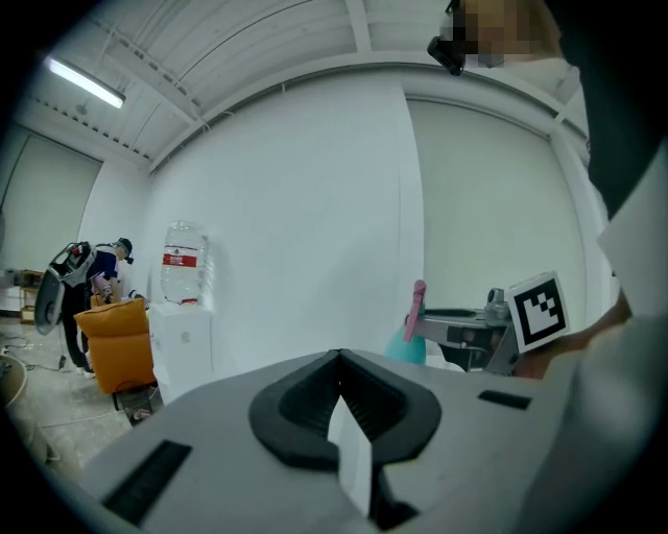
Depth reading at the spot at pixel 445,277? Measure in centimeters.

65.7 cm

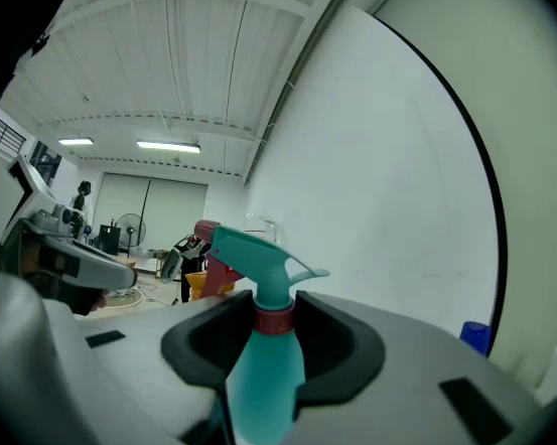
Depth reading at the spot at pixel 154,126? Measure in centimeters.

176.9 cm

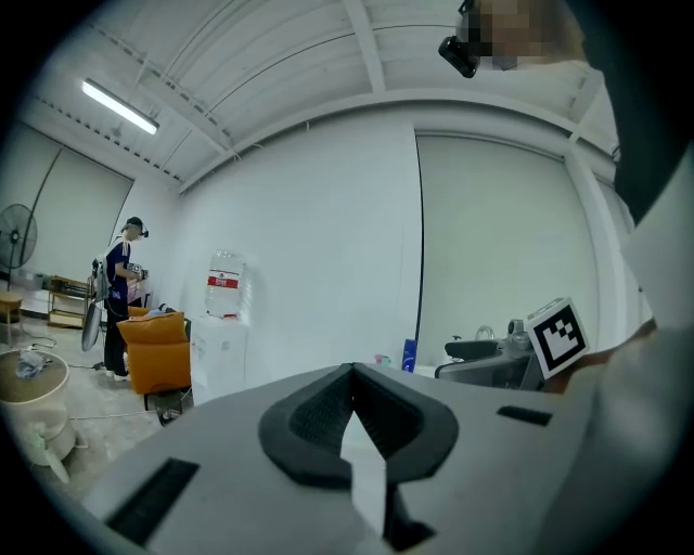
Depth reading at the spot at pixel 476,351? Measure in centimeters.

20.6 cm

